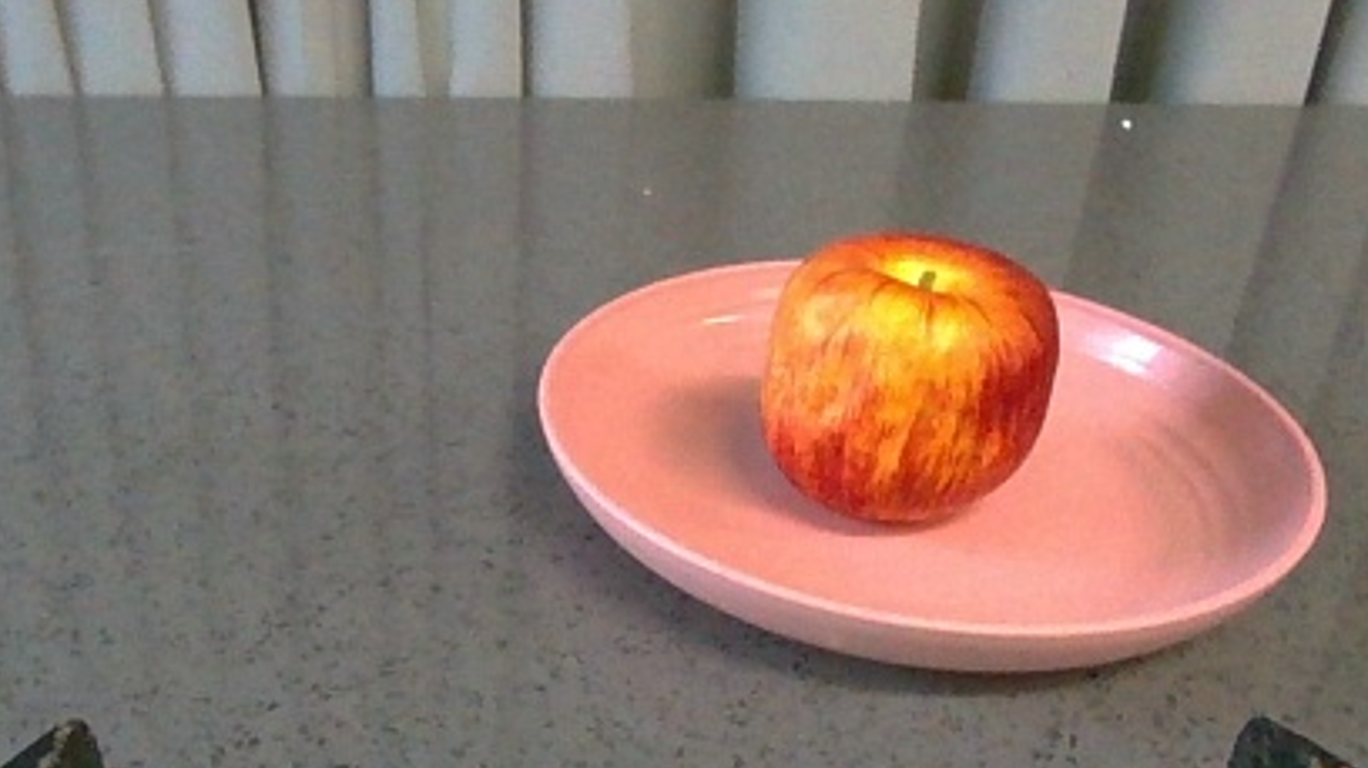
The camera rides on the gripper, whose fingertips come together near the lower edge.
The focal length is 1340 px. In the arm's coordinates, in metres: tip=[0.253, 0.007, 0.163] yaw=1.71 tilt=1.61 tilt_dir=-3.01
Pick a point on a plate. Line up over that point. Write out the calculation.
Plate: at (1161, 541)
Spot straight below the gripper: below the image
Error right in the image ≈ 0.154 m
Error up in the image ≈ 0.204 m
Image right, in the arm's axes = (cos(yaw), sin(yaw)) = (cos(1.71), sin(1.71)) = (-0.139, 0.990)
Image up, in the arm's axes = (-sin(yaw), cos(yaw)) = (-0.990, -0.139)
Move = error right × image right + error up × image up = 0.154 × (-0.139, 0.990) + 0.204 × (-0.990, -0.139) = (-0.223, 0.124) m
Target = tip + move = (0.253, 0.007) + (-0.223, 0.124) = (0.030, 0.131) m
Distance to move = √((-0.223)² + 0.124²) = 0.255 m
Lined up already (within 0.02 m)? 0.255 ≥ 0.02, so no
